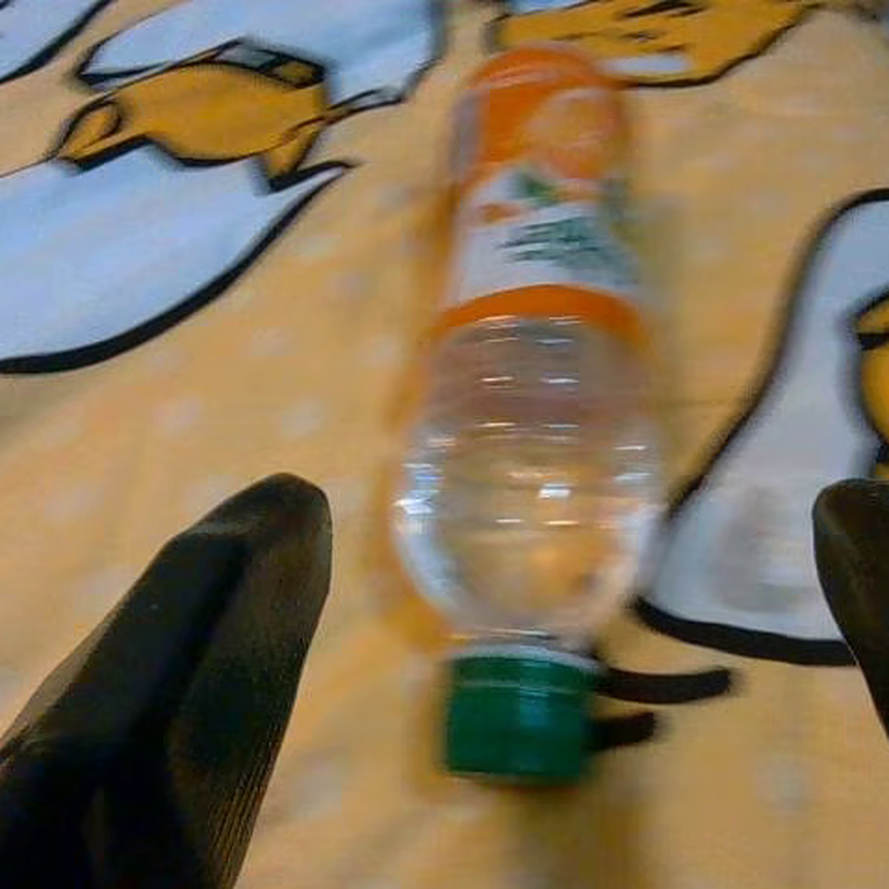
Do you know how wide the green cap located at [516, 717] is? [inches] 1
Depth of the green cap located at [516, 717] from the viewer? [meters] 0.14
